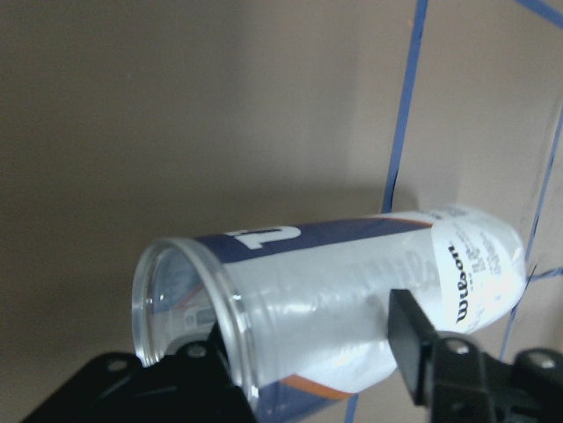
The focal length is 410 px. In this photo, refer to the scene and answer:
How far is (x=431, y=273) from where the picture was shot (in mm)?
164

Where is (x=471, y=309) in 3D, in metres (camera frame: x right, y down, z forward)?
(0.080, 0.044, 0.181)

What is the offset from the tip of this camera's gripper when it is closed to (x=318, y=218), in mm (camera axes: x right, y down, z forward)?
(4, -34, 56)

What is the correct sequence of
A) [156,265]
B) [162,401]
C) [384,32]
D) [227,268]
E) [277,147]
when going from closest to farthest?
[162,401] < [227,268] < [156,265] < [277,147] < [384,32]

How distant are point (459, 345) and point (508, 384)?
0.055ft

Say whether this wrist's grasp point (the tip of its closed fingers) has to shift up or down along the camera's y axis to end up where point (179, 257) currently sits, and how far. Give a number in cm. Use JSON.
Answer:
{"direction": "up", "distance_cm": 2.2}

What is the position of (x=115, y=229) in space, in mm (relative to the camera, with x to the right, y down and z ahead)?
(-64, 7, 152)

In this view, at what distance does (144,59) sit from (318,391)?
127 mm

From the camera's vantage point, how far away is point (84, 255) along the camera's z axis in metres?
0.15

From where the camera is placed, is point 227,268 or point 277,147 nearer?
point 227,268

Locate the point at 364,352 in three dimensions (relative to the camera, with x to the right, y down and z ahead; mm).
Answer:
(26, 49, 142)

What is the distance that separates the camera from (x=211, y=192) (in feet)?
0.57

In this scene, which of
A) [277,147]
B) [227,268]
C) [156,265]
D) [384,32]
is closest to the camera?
[227,268]

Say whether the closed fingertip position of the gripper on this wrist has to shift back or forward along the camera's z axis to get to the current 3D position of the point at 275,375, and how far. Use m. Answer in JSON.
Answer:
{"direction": "back", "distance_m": 0.038}

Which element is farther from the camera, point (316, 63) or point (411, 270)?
point (316, 63)

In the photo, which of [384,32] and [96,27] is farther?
[384,32]

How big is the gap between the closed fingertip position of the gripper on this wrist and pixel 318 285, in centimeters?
2.9

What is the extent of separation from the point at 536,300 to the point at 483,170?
0.24 metres

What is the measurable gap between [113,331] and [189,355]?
6.9 cm

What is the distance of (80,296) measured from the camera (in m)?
0.15

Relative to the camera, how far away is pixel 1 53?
0.12 meters

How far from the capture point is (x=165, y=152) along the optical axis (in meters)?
0.16

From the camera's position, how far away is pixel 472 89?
27.7cm

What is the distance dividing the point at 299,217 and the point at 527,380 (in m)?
0.13

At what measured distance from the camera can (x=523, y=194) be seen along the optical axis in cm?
37.1

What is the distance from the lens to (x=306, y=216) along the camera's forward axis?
210 mm

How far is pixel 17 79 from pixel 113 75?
2.8 cm
